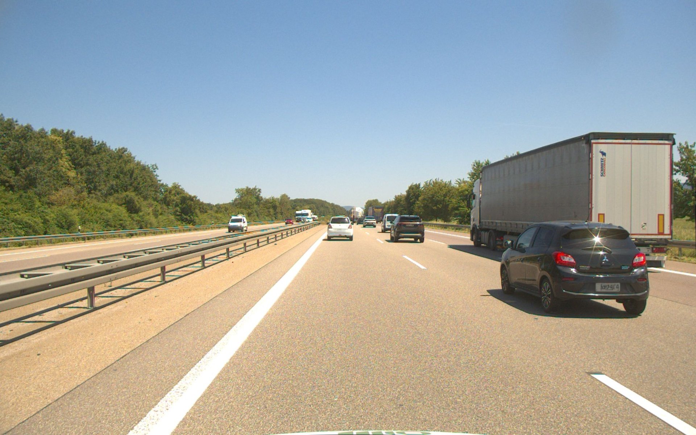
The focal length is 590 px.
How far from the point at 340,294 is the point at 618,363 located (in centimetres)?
614

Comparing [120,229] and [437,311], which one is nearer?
[437,311]

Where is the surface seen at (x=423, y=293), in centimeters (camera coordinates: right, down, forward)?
(142, 153, 1186)

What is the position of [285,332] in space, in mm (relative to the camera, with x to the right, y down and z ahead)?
(-914, 1513, 7828)

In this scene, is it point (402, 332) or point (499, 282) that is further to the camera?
point (499, 282)

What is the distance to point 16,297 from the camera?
6865 millimetres

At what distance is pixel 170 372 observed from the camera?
5.77m

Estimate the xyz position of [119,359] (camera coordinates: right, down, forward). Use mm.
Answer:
(-2539, 1499, 6332)

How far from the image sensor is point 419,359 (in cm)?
644

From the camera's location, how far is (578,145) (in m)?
18.5

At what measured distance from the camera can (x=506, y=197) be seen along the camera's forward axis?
2648cm

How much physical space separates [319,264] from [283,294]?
7.28 meters

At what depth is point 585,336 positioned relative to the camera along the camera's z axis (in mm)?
7676

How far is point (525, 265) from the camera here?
435 inches

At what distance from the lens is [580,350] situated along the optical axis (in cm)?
680

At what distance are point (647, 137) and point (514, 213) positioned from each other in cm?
886

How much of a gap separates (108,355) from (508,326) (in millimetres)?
5175

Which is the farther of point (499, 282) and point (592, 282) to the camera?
point (499, 282)

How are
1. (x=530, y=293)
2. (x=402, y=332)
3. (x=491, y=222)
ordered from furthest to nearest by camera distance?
1. (x=491, y=222)
2. (x=530, y=293)
3. (x=402, y=332)

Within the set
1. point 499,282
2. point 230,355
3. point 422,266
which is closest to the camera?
point 230,355

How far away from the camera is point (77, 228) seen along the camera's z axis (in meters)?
53.7

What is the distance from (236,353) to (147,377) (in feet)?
3.81

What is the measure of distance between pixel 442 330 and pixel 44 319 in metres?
5.89
